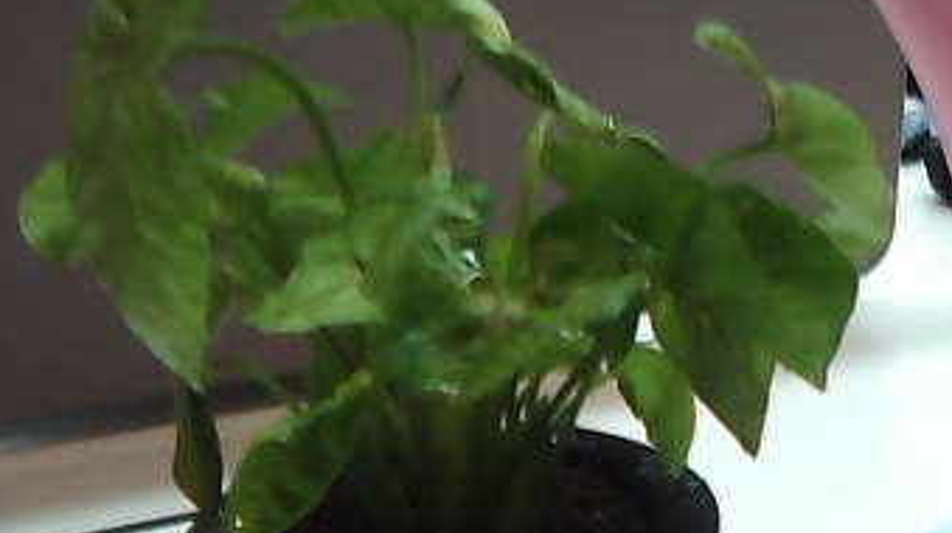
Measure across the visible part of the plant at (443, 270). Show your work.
Actual span ≈ 14.2 cm
Endpoints: (72, 116), (764, 404)
Apparent span = sqrt((764 - 72)^2 + (404 - 116)^2) = 750 px
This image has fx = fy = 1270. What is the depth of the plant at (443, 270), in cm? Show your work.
Depth = focal length * actual span / apparent span = 1270 * 14.2 / 750 = 24.0 cm
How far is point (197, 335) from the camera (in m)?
0.214
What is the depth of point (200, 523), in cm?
31.1
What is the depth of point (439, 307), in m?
0.246
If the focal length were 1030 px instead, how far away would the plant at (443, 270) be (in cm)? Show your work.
Depth = focal length * actual span / apparent span = 1030 * 14.2 / 750 = 19.5 cm
